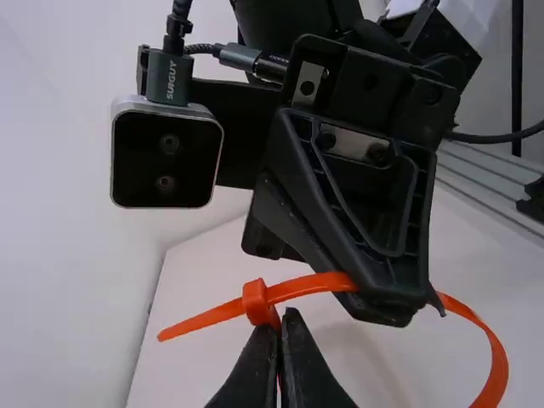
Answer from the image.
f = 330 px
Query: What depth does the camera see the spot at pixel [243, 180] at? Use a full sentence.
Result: The camera is separated from the spot at pixel [243, 180] by 164 millimeters.
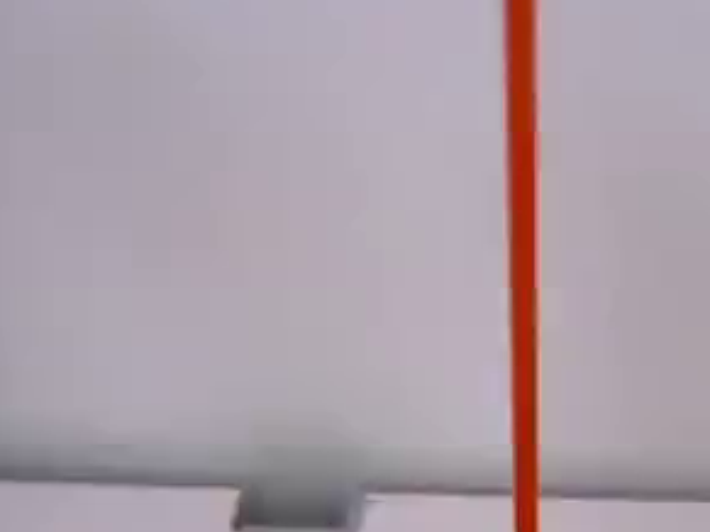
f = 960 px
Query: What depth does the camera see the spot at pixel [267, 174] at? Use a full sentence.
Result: The camera is separated from the spot at pixel [267, 174] by 434 millimeters.
